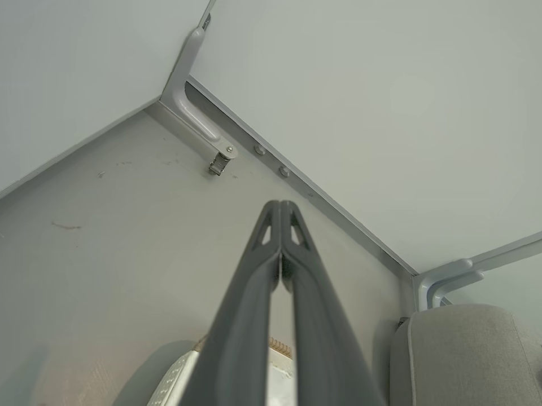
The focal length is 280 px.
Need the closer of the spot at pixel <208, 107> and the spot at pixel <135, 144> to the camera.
the spot at pixel <135, 144>

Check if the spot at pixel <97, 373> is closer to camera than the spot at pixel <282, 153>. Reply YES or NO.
YES

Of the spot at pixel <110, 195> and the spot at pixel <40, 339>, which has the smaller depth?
the spot at pixel <40, 339>

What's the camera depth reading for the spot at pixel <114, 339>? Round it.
16 inches

